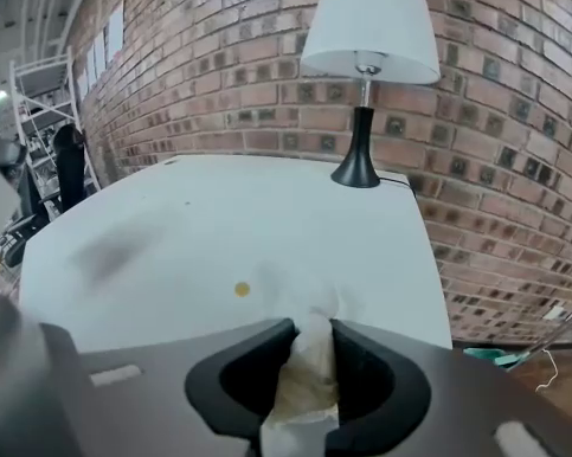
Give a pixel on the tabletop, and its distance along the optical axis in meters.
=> (x=226, y=229), 0.215 m
